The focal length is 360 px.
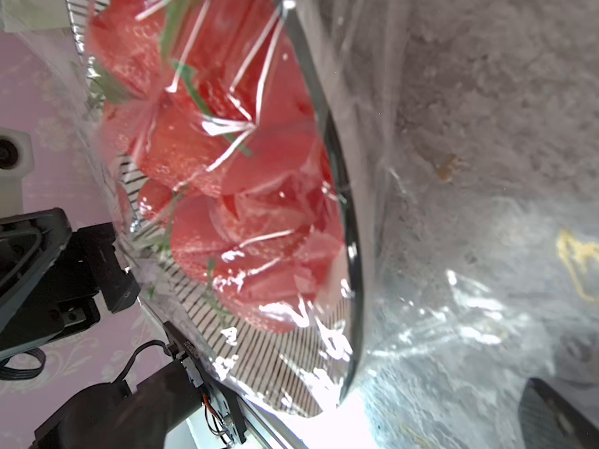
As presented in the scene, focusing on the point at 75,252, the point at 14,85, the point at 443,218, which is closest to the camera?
the point at 443,218

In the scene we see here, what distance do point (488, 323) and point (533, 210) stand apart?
0.125ft

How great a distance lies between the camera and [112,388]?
0.438 meters

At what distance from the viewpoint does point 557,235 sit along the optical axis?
0.252 ft

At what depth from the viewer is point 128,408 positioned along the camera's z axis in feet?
0.286

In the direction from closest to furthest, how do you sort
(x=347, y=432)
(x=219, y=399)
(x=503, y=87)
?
(x=503, y=87) → (x=347, y=432) → (x=219, y=399)

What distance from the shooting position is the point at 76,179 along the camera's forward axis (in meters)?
0.641

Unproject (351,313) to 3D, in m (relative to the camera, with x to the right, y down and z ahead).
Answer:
(0.013, 0.020, 0.086)

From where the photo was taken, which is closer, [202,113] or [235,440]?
[202,113]

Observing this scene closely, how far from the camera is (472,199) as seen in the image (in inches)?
3.58

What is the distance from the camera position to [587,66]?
0.060 m

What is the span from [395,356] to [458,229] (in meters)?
0.069

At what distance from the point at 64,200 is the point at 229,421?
0.453 metres

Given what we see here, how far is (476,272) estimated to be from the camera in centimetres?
9.9

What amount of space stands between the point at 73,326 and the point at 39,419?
1.754 ft

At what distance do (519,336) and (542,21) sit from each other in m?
0.075

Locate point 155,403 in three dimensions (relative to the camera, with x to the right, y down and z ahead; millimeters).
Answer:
(-34, 40, 96)

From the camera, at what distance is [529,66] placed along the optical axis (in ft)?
0.223

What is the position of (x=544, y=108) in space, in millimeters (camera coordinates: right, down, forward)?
(52, -23, 69)

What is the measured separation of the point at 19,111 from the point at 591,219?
721mm

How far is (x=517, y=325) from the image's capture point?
9.5cm

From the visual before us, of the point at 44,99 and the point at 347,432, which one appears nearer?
the point at 347,432

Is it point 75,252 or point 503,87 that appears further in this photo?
point 75,252
